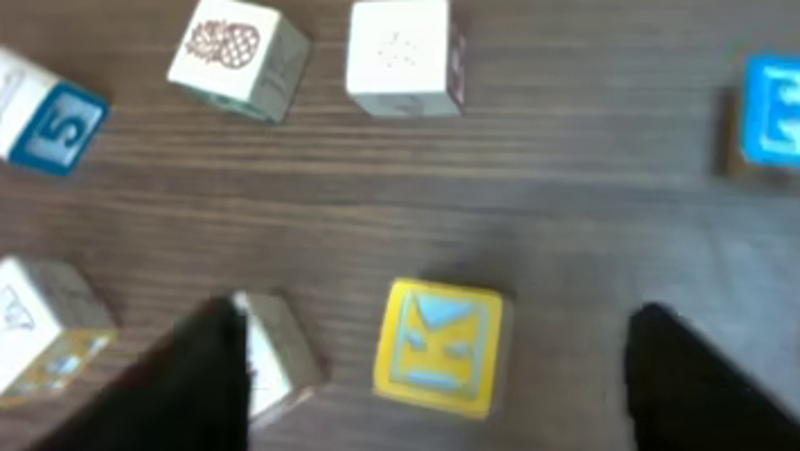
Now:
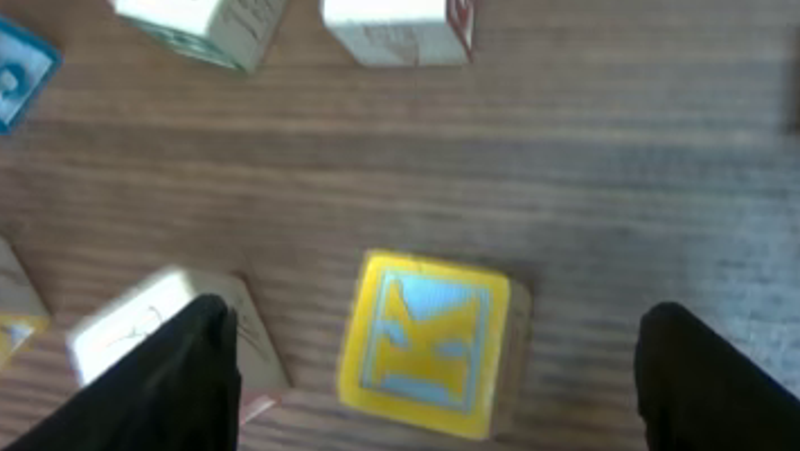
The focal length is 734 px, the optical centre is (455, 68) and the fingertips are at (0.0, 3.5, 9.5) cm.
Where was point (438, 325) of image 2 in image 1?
[447, 331]
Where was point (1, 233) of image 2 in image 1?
[70, 261]
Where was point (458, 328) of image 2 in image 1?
[463, 333]
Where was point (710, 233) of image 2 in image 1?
[651, 255]
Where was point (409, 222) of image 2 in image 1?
[415, 247]
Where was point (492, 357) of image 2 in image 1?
[491, 355]
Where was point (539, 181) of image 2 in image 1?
[519, 214]
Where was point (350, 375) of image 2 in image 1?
[382, 371]
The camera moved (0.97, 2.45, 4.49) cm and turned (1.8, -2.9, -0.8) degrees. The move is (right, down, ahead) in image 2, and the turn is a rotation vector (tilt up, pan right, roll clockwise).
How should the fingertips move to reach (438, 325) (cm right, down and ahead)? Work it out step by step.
Same point in image 1: (447, 331)
Lens distortion: small
Corrected for the turn = (447, 331) rotated by (-1.8, 2.9, 0.8) degrees = (480, 358)
Shift in x = 480 - 438 = 42 px
Pixels from centre = 480 - 455 = 25 px
Depth = (focal length * move right - pixels from centre * move ahead) / shift = (734 * 0.97 - 25 * 4.49) / 42 = (711.98 - 112.25) / 42 = 599.73 / 42 = 14.3 cm
Right of the camera = (x - centre x) * depth / focal length = (438 - 455) * 14.3 / 734 = -0.3 cm
Down from the camera = (y - centre y) * depth / focal length = (325 - 68) * 14.3 / 734 = 5.0 cm
From the fingertips = (right, down, depth) - fingertips = (-0.3, 5.0, 14.3) - (0.0, 3.5, 9.5) = (-0.3, 1.5, 4.8) cm
Would the fingertips close on that exact spot? no
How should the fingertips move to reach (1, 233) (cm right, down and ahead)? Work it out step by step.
Same point in image 1: (70, 261)
Lens distortion: small
Corrected for the turn = (70, 261) rotated by (-1.8, 2.9, 0.8) degrees = (110, 276)
Shift in x = 110 - 1 = 109 px
Pixels from centre = 110 - 455 = -345 px
Depth = (focal length * move right - pixels from centre * move ahead) / shift = (734 * 0.97 - (-345) * 4.49) / 109 = (711.98 - (-1549.05)) / 109 = 2261.03 / 109 = 20.7 cm
Right of the camera ≈ -13.0 cm
Down from the camera ≈ 4.7 cm
From the fingertips = (right, down, depth) - fingertips = (-13.0, 4.7, 20.7) - (0.0, 3.5, 9.5) = (-13.0, 1.2, 11.2) cm
Would the fingertips close on that exact spot? no
